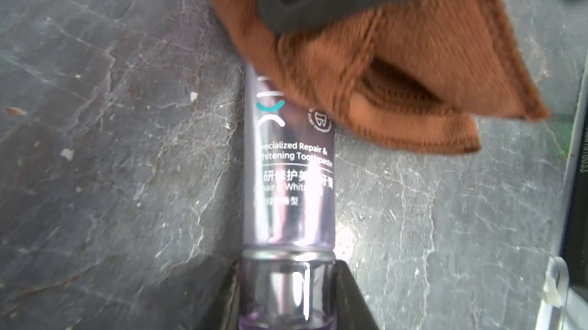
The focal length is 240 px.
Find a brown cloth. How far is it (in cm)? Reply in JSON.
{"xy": [418, 62], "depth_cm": 8.4}
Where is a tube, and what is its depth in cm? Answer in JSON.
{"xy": [288, 311], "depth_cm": 7.4}
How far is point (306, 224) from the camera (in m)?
0.08
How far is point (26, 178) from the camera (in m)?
0.09
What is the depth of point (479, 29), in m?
0.07
